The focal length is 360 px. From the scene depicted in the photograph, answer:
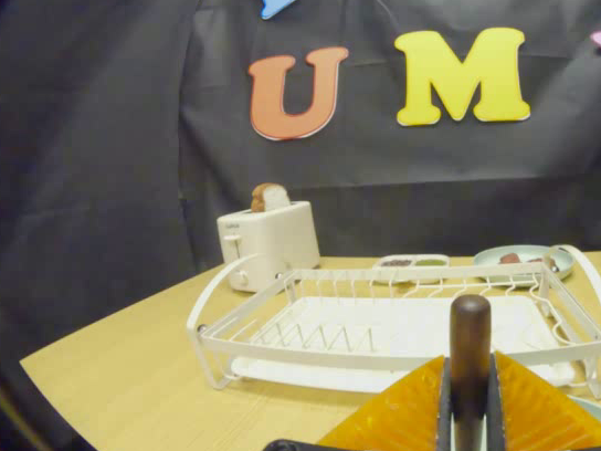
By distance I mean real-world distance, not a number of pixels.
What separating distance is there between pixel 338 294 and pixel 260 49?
0.827m

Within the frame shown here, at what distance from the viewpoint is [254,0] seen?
3.062 ft

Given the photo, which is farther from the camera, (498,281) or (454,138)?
(454,138)

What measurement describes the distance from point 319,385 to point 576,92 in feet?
2.926

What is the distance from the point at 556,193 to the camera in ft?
2.214

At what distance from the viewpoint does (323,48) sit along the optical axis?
879 mm

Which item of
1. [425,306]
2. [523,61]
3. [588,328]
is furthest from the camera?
[523,61]

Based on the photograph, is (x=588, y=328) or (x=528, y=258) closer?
(x=588, y=328)

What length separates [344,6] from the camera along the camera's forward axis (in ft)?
2.754

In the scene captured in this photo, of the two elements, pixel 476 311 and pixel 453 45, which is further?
pixel 453 45

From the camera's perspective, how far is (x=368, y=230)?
2.946ft

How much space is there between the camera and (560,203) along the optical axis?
0.673m

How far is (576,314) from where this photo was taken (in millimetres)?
266

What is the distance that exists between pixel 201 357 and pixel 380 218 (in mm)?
654

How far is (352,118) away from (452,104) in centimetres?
25.6

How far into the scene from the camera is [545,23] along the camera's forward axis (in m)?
0.622

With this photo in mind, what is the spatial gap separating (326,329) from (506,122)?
0.687 m

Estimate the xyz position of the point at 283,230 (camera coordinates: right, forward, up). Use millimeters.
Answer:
(-33, 662, -10)

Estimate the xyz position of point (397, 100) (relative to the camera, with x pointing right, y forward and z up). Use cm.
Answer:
(22.0, 82.5, 36.2)

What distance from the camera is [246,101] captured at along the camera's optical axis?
3.212ft

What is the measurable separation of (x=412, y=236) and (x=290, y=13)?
828 millimetres

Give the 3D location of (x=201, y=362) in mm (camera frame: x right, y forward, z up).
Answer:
(-120, 337, -153)

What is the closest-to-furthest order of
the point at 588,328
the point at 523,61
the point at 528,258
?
1. the point at 588,328
2. the point at 528,258
3. the point at 523,61
